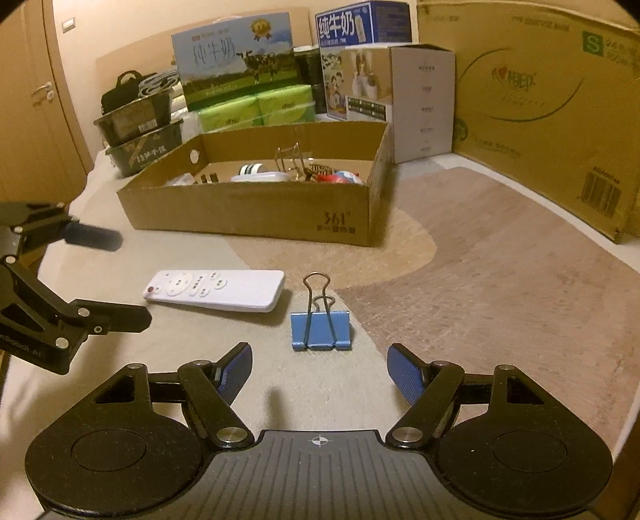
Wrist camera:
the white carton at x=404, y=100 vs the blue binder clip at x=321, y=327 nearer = blue binder clip
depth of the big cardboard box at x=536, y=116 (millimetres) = 278
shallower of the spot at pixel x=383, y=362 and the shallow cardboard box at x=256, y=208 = spot at pixel x=383, y=362
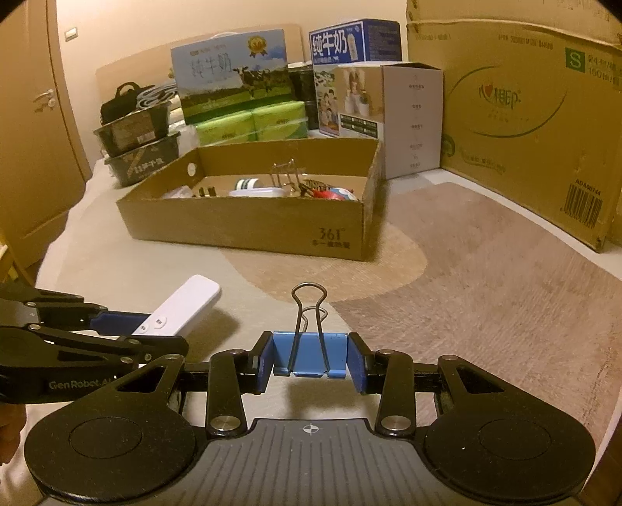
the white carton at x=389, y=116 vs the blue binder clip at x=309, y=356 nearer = blue binder clip
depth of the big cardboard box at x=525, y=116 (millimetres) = 276
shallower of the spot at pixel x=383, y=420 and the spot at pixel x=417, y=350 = spot at pixel x=383, y=420
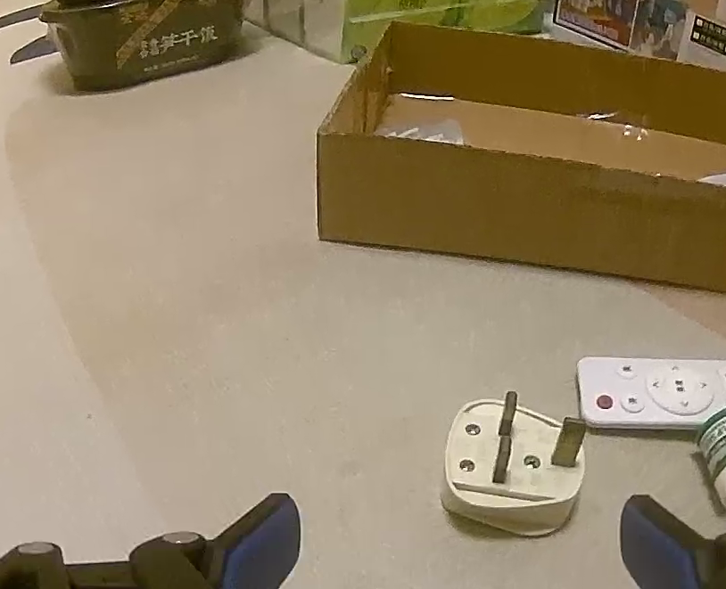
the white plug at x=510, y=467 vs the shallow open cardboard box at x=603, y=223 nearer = white plug
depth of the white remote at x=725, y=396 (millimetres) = 253
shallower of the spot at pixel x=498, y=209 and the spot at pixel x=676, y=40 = spot at pixel x=498, y=209
